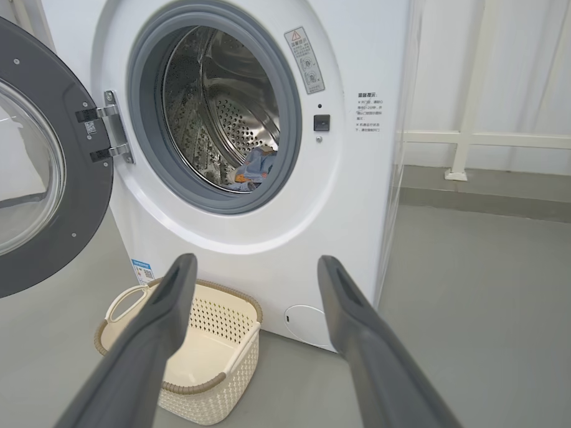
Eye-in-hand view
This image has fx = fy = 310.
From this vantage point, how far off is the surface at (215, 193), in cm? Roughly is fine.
About 58 centimetres.

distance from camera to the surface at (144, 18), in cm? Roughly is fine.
Estimated at 42 centimetres.

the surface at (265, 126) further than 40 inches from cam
no

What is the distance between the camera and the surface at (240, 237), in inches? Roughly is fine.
22 inches or so.

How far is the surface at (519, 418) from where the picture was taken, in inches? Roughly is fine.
Roughly 19 inches.

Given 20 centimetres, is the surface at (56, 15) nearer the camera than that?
no

